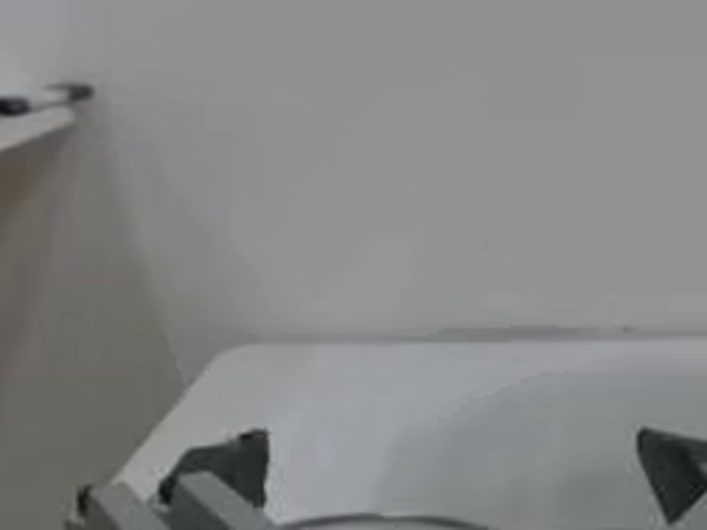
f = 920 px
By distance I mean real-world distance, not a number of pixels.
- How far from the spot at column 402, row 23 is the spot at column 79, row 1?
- Approximately 25.1 centimeters
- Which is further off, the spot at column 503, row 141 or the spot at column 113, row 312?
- The spot at column 113, row 312
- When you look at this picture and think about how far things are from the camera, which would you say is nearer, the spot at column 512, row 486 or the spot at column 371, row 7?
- The spot at column 512, row 486
